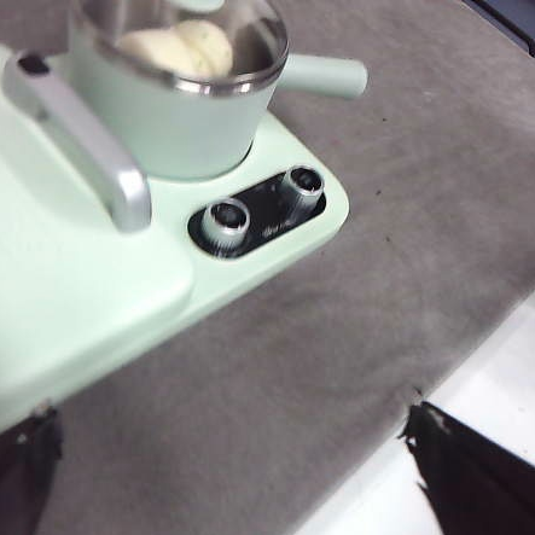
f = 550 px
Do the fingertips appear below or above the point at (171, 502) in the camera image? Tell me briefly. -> The fingertips appear above the point at (171, 502) in the camera image.
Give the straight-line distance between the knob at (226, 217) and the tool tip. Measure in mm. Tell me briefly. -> About 276 millimetres.
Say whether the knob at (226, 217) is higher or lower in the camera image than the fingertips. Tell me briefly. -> In the camera image, the knob at (226, 217) appears higher than the fingertips.
